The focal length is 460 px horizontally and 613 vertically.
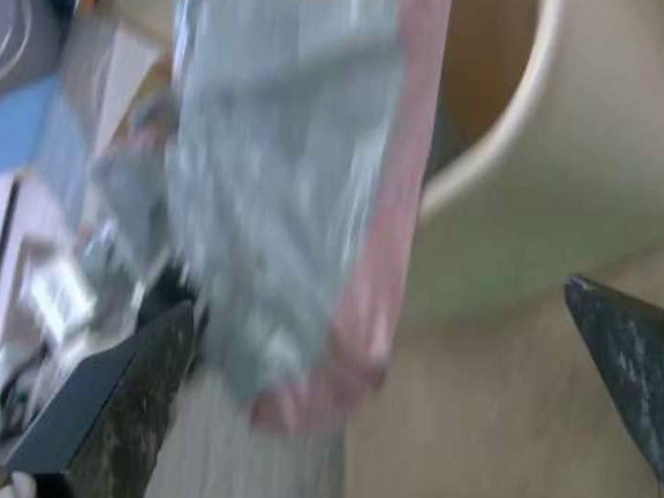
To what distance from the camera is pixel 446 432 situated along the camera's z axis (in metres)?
0.559

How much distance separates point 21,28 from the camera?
15.677 ft

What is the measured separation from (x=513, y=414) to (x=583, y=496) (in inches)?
3.56

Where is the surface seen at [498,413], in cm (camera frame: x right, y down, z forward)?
(18.7, 13.8, 51.1)

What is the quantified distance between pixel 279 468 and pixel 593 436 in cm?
50.2

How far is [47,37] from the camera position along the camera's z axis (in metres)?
4.937

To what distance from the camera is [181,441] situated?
1.056m

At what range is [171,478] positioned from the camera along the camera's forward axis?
41.76 inches

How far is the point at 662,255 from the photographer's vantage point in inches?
16.48

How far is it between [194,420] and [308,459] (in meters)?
0.404

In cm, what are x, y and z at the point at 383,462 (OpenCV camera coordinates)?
(6.9, 21.4, 61.6)

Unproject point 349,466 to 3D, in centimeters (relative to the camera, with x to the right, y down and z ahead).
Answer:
(2.5, 23.0, 65.2)

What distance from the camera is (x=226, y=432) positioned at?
3.020 feet

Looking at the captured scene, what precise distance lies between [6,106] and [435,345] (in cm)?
537.1

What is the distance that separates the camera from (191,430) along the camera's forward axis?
1032 millimetres

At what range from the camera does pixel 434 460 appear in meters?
0.563

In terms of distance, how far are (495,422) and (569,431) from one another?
8.3 cm
